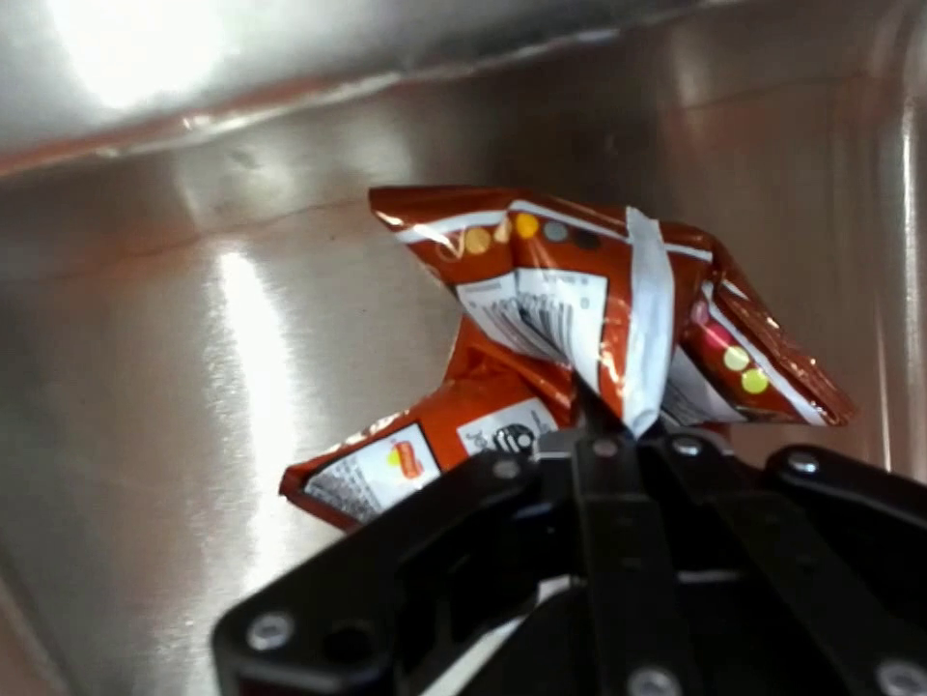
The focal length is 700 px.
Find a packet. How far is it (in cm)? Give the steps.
Pixel: (598, 288)
Endpoints: (570, 365), (663, 222)
Size in pixels = sqrt((663 - 570)^2 + (365 - 222)^2) = 171 px
Actual size ≈ 3.7 cm
Distance = focal length * actual size / size in pixels = 700 * 3.7 / 171 = 15.1 cm
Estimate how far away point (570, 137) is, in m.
0.21
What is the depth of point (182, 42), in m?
0.21
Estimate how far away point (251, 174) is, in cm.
22.3
